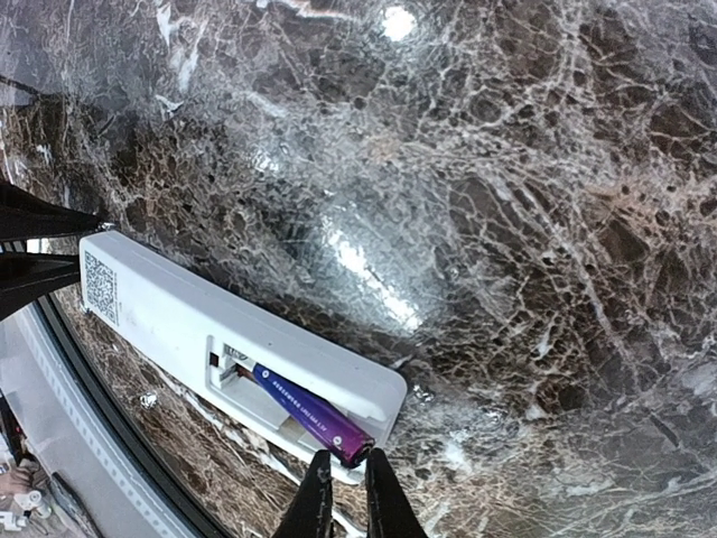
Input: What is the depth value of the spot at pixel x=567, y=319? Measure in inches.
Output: approximately 3 in
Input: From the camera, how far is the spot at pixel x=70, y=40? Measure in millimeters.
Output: approximately 151 mm
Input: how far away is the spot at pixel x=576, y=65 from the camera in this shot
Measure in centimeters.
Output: approximately 7 cm
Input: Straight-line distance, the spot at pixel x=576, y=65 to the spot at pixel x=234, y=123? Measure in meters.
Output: approximately 0.10 m
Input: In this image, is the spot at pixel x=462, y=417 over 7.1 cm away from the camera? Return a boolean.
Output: true
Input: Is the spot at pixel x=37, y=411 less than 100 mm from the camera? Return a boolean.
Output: false
